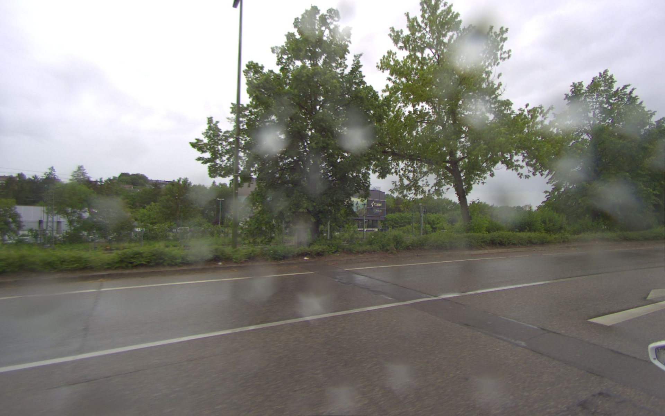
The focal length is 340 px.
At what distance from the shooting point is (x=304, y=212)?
10816 millimetres

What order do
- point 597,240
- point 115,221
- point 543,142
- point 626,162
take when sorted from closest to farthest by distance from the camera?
point 543,142, point 597,240, point 626,162, point 115,221

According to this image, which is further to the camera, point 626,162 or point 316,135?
point 626,162

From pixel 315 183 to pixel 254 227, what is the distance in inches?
121

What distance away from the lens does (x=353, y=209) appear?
548 inches

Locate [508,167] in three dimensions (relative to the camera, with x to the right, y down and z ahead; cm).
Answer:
(810, -191, 1590)

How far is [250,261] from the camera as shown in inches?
346

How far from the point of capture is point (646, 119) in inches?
751

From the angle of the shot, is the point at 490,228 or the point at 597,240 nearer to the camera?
the point at 490,228

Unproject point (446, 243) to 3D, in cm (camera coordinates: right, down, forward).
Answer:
(429, 122, 1314)

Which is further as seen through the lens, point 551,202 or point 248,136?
point 551,202

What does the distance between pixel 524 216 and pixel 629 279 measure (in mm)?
8998

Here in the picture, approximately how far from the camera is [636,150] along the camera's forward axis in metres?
21.6

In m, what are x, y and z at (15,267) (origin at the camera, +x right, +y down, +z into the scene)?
(-6.31, 1.08, 6.73)

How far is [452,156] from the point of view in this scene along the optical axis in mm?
15825

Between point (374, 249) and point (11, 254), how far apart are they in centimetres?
904

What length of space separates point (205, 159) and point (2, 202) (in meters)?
61.8

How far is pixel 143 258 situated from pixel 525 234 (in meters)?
14.9

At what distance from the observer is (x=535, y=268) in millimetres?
8919

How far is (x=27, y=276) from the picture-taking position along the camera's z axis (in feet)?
21.4

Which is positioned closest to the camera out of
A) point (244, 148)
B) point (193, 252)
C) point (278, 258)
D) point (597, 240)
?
point (193, 252)

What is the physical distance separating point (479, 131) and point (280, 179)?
750 cm

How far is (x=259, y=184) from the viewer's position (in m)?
12.3
